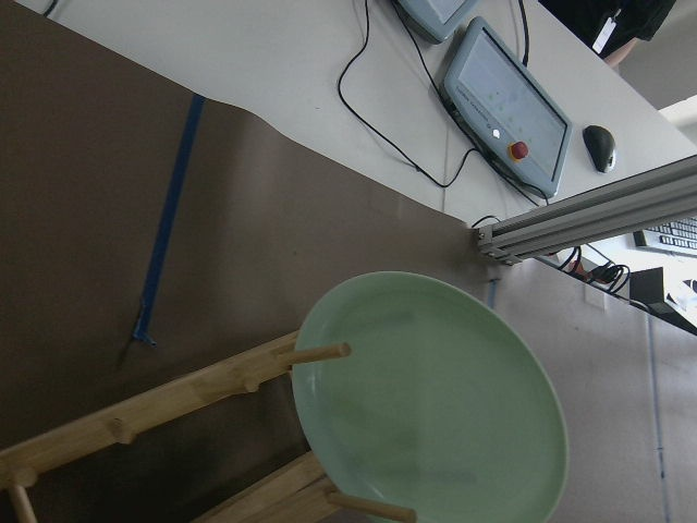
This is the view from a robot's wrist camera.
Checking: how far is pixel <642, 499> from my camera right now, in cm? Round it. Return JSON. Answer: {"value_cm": 75}
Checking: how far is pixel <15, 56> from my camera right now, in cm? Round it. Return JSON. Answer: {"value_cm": 38}
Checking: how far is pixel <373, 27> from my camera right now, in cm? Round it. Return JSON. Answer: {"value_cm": 78}
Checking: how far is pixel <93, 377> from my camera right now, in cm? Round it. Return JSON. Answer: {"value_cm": 37}
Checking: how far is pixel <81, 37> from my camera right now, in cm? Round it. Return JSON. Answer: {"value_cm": 41}
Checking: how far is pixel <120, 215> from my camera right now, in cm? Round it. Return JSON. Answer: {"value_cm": 40}
